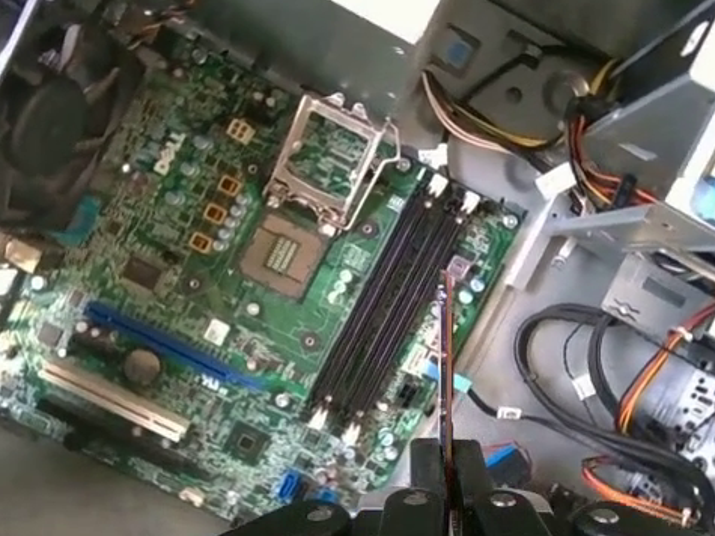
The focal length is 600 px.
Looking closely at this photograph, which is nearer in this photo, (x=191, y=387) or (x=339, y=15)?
(x=339, y=15)

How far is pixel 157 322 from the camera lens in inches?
14.08

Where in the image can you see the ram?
[443, 356]

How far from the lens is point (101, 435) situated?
1.164ft

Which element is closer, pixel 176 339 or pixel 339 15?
pixel 339 15

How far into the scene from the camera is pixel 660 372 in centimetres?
36.9

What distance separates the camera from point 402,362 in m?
0.351

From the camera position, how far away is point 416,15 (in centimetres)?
21.0

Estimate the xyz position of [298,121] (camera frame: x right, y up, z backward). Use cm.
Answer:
(-3.2, 8.0, -33.4)

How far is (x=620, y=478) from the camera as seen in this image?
360 mm

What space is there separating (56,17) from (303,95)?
15.5cm

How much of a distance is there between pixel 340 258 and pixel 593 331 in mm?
158

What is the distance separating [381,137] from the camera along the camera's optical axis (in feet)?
1.074

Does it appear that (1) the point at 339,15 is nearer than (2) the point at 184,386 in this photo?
Yes

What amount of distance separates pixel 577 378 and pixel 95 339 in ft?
0.957

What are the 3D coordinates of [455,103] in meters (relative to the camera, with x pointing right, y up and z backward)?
(0.057, 0.096, -0.347)

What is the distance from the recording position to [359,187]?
1.149ft

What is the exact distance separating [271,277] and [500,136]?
15.9 centimetres
